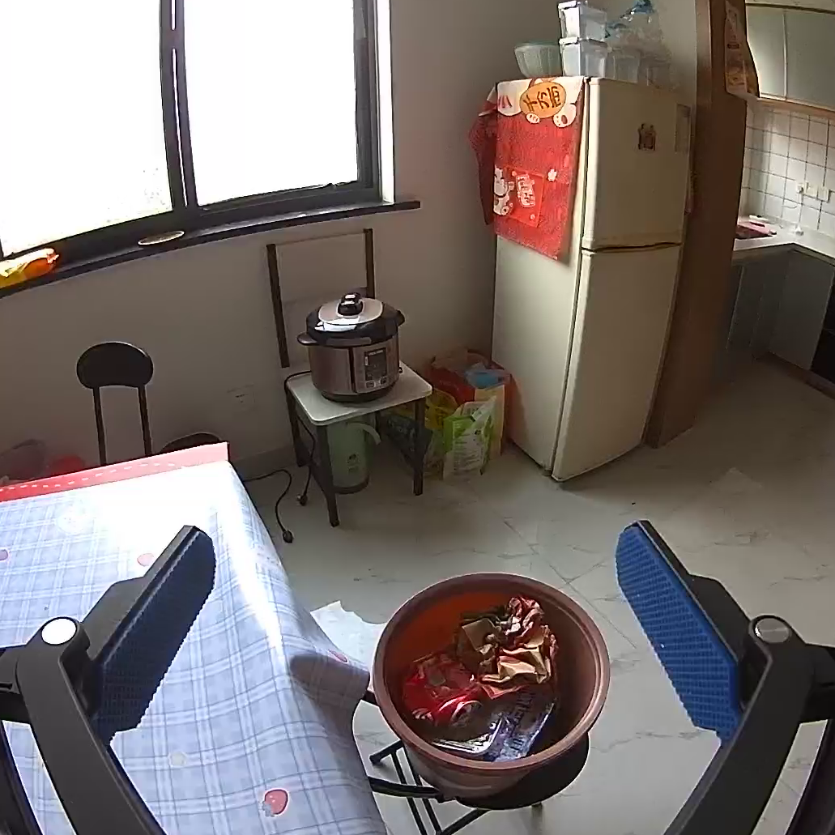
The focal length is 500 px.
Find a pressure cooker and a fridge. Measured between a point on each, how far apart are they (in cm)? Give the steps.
Pressure cooker: pixel (354, 348), depth ~ 134.7 cm
Fridge: pixel (598, 267), depth ~ 134.7 cm
Gap across the image ~ 73.8 cm
Depth gap = 134.7 - 134.7 = 0.0 cm
Total distance = sqrt(gap across the image**2 + depth gap**2) = sqrt(73.8**2 + 0.0**2) = 73.8 cm
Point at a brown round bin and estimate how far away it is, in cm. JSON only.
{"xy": [582, 664], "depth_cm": 48.9}
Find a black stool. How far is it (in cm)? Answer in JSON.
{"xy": [116, 367], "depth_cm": 109.4}
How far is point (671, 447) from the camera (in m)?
1.894
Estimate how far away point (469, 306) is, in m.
1.938
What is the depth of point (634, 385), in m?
1.683
